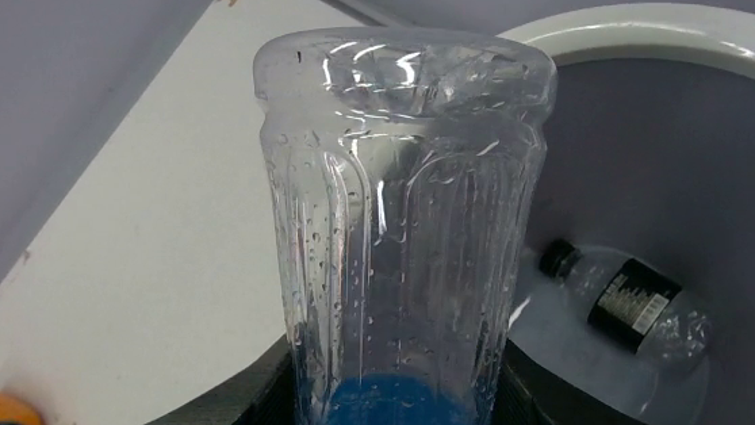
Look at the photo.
Pick the farther one: the dark-labelled bottle at (620, 301) or the bin at (659, 31). Answer: the dark-labelled bottle
How long is the dark-labelled bottle at (620, 301) from one end to the other? Answer: 14.4 centimeters
I need the width of the dark-labelled bottle at (620, 301). Answer: 6.5 centimeters
I want to know how far the bin at (659, 31) is from the dark-labelled bottle at (620, 301). Answer: 24.5 centimeters
